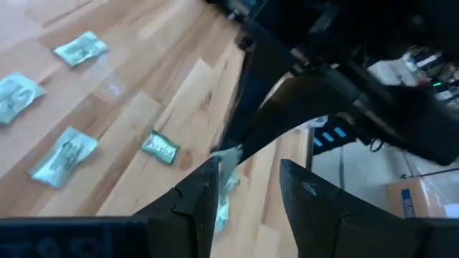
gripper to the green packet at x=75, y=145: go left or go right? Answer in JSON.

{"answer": "left"}

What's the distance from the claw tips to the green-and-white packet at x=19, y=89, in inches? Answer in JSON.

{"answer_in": 10.8}

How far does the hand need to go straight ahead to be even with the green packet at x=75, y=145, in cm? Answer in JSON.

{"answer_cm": 13.5}

